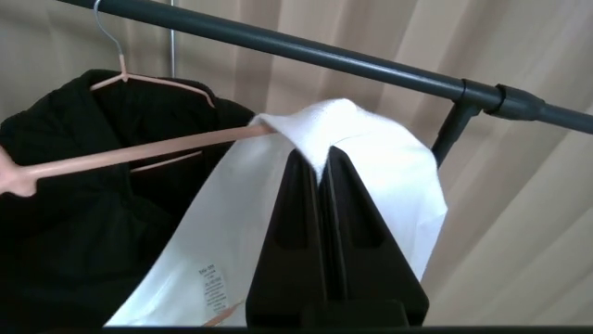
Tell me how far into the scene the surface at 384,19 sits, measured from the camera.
48.4 centimetres.
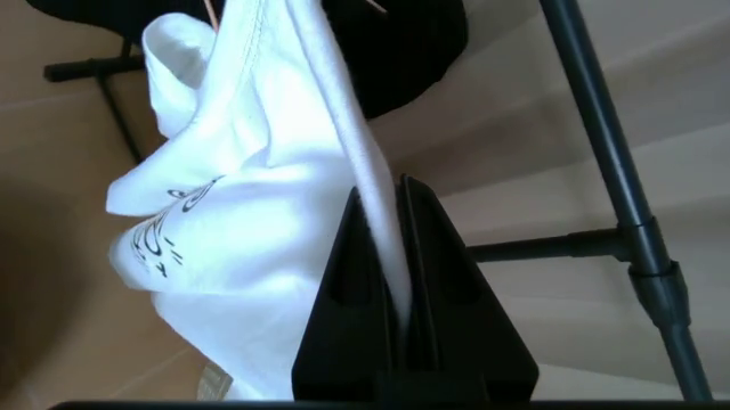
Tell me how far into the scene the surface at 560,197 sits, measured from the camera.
54.1 centimetres.
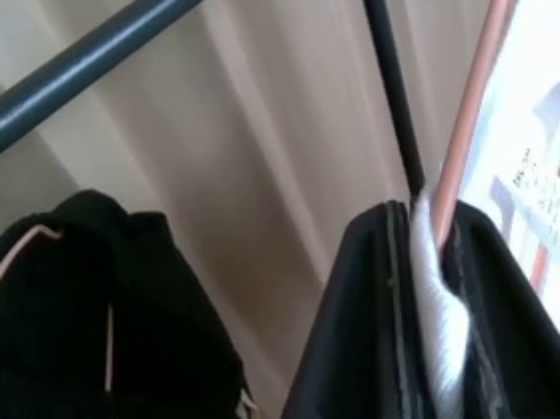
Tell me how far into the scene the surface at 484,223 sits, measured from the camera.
11.2 centimetres.
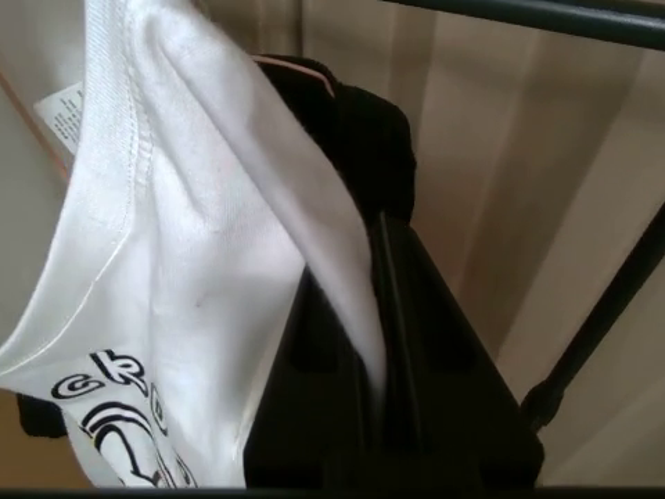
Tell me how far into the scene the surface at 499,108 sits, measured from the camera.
54.3 centimetres.
